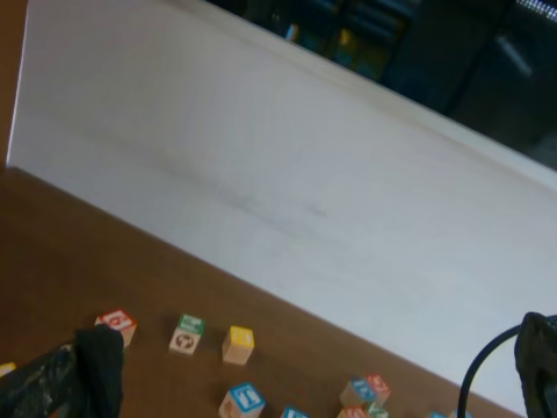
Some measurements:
range to point [270, 108] - 59.0 cm.
point [433, 387] z-depth - 60.4 cm.
depth reading for point [505, 355] - 61.0 cm.
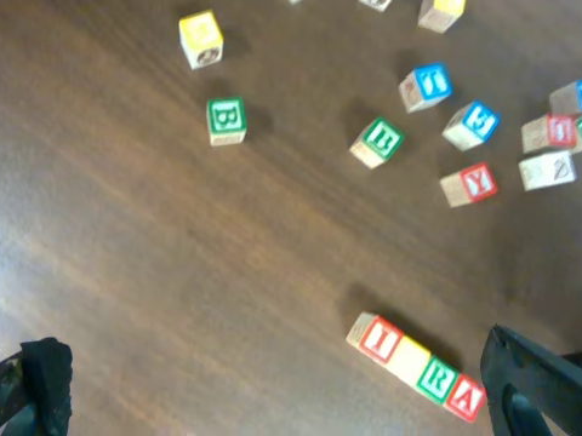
range to point [416, 142] - 40.0 cm.
point [530, 161] z-depth - 40.7 cm.
depth reading for point [114, 69] - 34.6 cm.
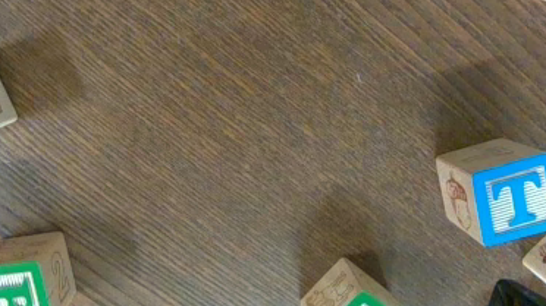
range to point [257, 229] - 21.2 cm.
point [151, 166] z-depth - 20.1 cm.
depth reading for point [35, 287] - 17.4 cm.
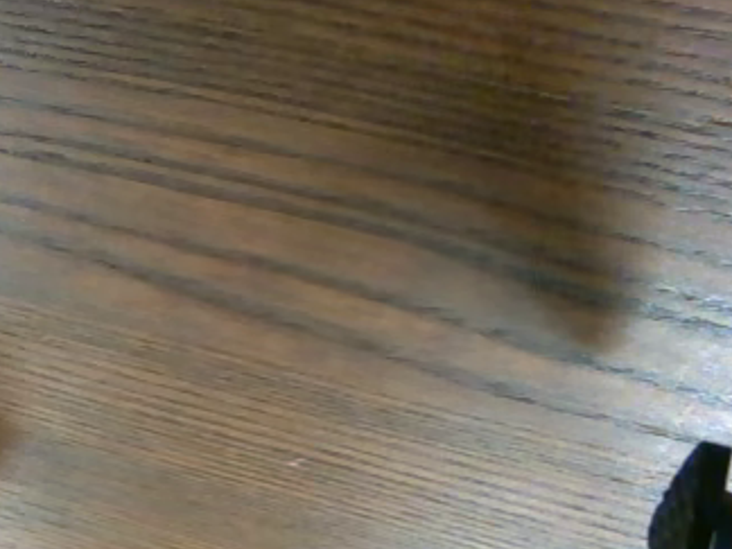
range to point [568, 489] - 13.4 cm.
point [572, 491] z-depth - 13.4 cm.
depth reading for point [55, 222] - 11.4 cm.
